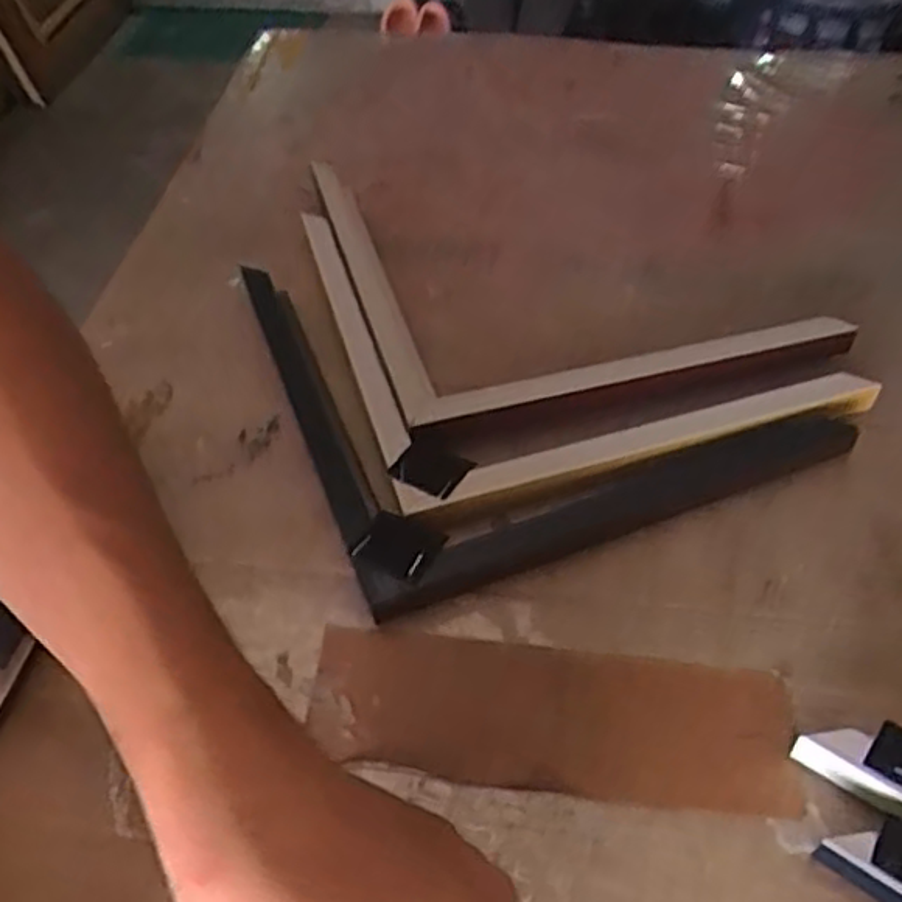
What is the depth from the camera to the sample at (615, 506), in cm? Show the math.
Edges: (241, 280), (857, 440)
Actual size across the view ≈ 28.5 cm
Size in the image = √((857 - 241)² + (440 - 280)²) = 636 px
Focal length ≈ 870 px
Distance from the camera = focal length · actual size / size in the image = 870 · 28.5 / 636 = 39.0 cm
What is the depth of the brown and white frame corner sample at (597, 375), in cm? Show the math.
Edges: (311, 173), (855, 335)
Actual size across the view ≈ 27.4 cm
Size in the image = √((855 - 311)² + (335 - 173)²) = 568 px
Distance from the camera = focal length · actual size / size in the image = 870 · 27.4 / 568 = 42.0 cm
